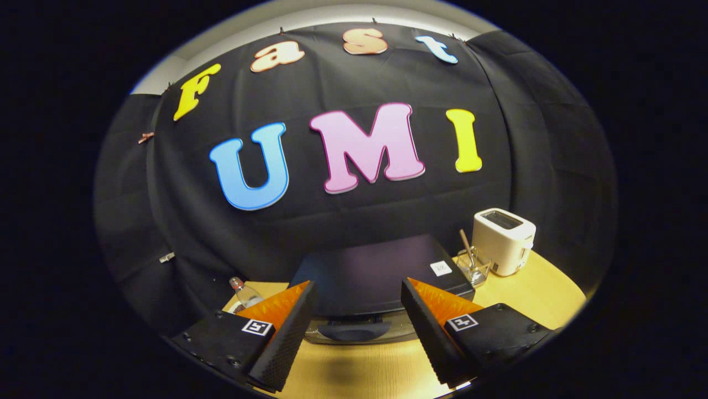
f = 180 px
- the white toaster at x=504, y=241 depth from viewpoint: 35.3 cm
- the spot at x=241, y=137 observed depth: 50.5 cm
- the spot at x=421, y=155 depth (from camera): 56.9 cm
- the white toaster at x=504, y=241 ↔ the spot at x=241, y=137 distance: 93.2 cm
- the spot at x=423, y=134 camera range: 55.6 cm
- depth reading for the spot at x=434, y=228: 63.9 cm
